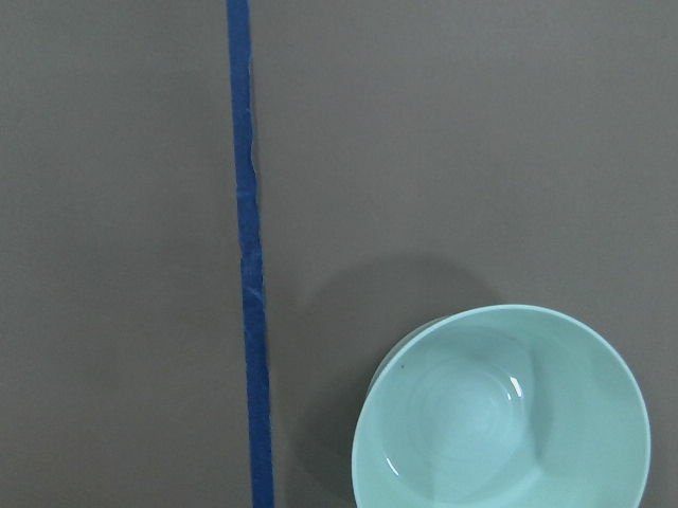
What is the distance between the camera and the spot at <293, 209>? Use a full sentence. -> In camera coordinates, the spot at <293, 209> has a depth of 222 millimeters.
how far apart the spot at <284, 387> and the spot at <511, 373>
Use a full sentence. -> The Euclidean distance from the spot at <284, 387> to the spot at <511, 373> measures 104 millimeters.
What's the distance from my viewpoint to the spot at <511, 373>? Use a full sentence. -> The camera depth at the spot at <511, 373> is 225 millimeters.
How far off is the spot at <72, 29> from whoever took this picture? Use a full sentence. -> In this image, the depth of the spot at <72, 29> is roughly 210 millimeters.
Any idea how far the spot at <66, 429> is from the spot at <72, 29>? Use a full sentence. -> Going straight from the spot at <66, 429> to the spot at <72, 29> covers 174 millimeters.
Tell me the distance between the camera and the spot at <342, 36>. Use a full sentence. -> Relative to the camera, the spot at <342, 36> sits at a depth of 221 millimeters.
What's the z-distance of the spot at <284, 387> from the camera? Use a full sentence. -> The camera sees the spot at <284, 387> at a depth of 225 millimeters.
